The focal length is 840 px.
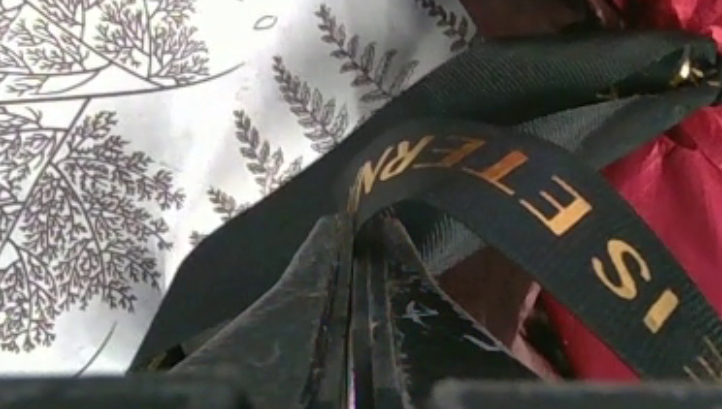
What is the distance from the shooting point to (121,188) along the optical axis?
203 mm

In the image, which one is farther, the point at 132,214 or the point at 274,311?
the point at 132,214

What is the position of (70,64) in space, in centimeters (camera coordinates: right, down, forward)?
(-6.8, -3.3, 19.5)

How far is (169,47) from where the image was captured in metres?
0.20

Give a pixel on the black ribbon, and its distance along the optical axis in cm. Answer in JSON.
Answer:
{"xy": [523, 72], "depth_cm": 18.3}

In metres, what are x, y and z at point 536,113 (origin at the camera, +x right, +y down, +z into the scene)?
(0.039, -0.021, 0.185)

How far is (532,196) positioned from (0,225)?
12.4 cm

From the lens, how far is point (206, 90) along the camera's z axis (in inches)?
8.29

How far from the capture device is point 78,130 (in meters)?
0.20

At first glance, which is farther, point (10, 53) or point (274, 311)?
point (10, 53)

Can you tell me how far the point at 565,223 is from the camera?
0.13m

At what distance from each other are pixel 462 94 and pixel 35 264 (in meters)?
0.10

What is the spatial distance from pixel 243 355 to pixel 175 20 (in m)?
0.14

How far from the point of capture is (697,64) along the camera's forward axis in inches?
7.74

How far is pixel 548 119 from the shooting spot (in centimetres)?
18.2

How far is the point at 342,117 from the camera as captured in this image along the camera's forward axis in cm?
23.0

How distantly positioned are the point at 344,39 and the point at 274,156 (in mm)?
38
